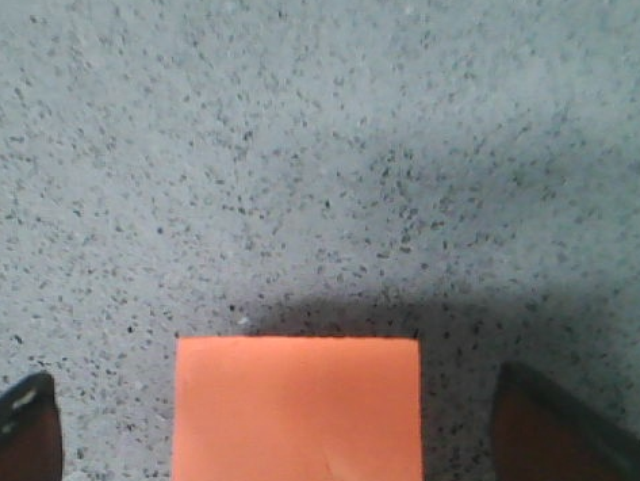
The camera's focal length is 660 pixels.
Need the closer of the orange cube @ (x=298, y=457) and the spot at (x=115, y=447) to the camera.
The orange cube @ (x=298, y=457)
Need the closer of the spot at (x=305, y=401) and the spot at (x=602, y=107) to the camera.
The spot at (x=305, y=401)
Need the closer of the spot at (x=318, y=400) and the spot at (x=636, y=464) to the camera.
The spot at (x=636, y=464)
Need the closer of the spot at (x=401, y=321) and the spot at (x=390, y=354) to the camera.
The spot at (x=390, y=354)
